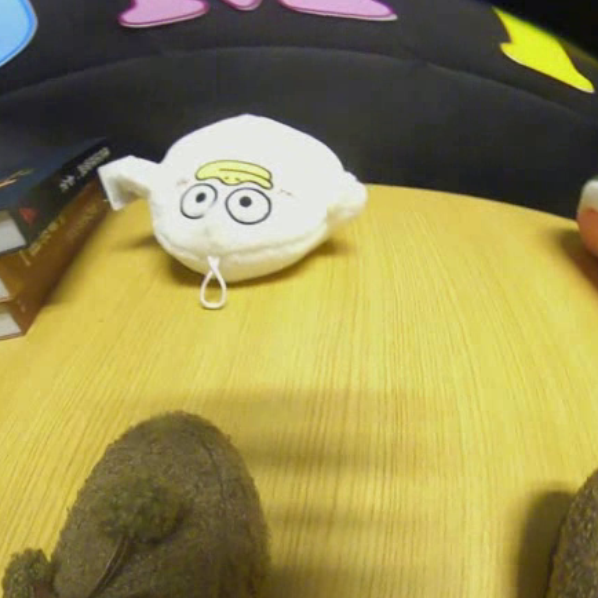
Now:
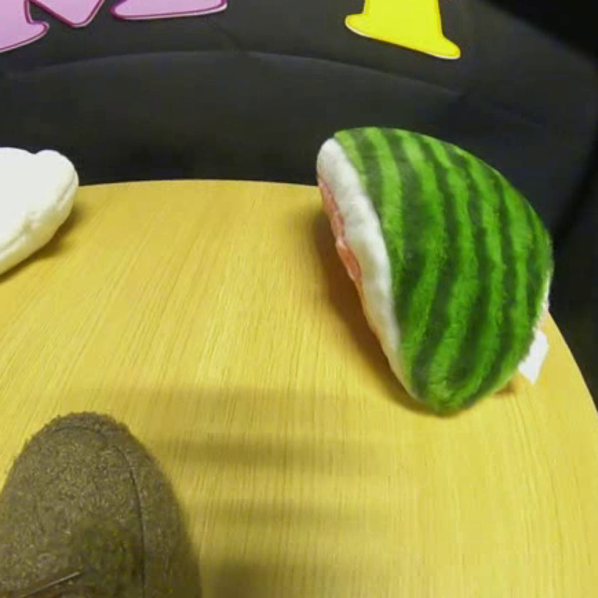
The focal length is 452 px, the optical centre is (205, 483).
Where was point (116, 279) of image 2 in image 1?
[445, 290]
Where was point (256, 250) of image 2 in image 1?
[549, 277]
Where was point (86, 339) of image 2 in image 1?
[468, 358]
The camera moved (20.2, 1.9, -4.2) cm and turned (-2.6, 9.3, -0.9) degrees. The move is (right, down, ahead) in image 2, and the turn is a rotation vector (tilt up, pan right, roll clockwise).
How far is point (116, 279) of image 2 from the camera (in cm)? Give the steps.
Match in image 1: (445, 290)
Lens distortion: too large to triangulate
Depth by eye ≈ 32.3 cm
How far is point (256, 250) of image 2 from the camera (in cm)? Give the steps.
Match in image 1: (549, 277)
Lens distortion: too large to triangulate
Depth by eye ≈ 32.9 cm
